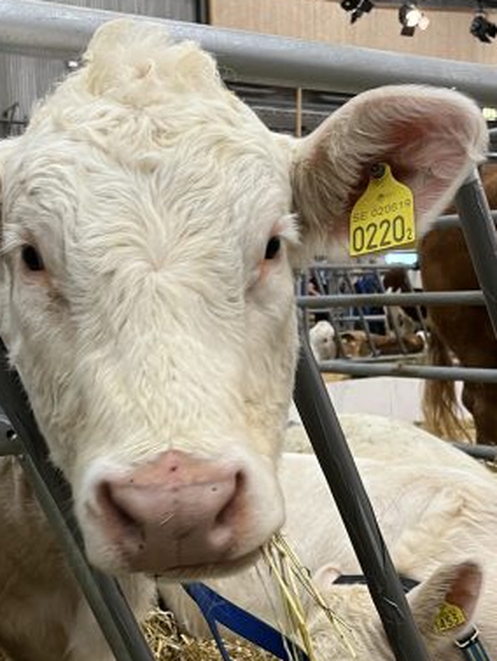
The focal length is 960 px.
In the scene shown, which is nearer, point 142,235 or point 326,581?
point 142,235

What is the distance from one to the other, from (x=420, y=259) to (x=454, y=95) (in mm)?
4776

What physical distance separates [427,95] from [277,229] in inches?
10.6

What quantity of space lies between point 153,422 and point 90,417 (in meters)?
0.11

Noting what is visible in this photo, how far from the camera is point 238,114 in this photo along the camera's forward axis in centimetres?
135

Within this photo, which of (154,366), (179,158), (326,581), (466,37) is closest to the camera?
(154,366)

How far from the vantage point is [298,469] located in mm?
3240

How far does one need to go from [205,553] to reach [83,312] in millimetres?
358

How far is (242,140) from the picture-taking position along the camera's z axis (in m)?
1.29

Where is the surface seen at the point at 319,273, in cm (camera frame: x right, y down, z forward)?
(88, -70, 1237)

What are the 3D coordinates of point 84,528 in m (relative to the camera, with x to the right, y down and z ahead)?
(-0.17, 0.21, 0.98)

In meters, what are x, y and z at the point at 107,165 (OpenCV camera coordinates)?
(-0.18, -0.21, 1.22)

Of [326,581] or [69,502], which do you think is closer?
[69,502]

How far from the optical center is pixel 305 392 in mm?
1416

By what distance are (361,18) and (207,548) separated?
57.6ft

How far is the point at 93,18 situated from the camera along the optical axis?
1316 mm

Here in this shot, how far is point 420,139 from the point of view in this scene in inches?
55.3

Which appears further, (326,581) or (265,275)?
(326,581)

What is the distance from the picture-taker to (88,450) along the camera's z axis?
1.04m

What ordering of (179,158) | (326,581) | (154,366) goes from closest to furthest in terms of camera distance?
(154,366) < (179,158) < (326,581)

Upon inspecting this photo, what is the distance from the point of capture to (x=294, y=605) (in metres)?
1.28

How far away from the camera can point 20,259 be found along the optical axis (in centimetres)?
125

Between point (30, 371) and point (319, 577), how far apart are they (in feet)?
4.02
